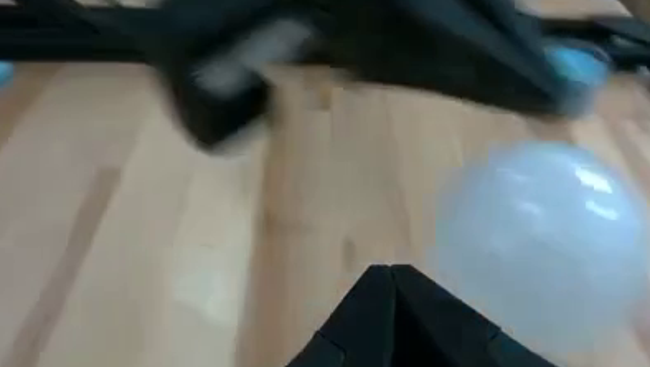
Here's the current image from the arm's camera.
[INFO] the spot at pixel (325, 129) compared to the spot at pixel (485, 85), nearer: spot at pixel (485, 85)
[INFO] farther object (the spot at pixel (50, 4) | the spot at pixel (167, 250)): spot at pixel (50, 4)
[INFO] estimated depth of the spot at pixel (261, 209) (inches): 13.2
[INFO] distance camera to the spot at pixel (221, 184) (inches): 14.0
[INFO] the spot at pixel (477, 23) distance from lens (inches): 6.7
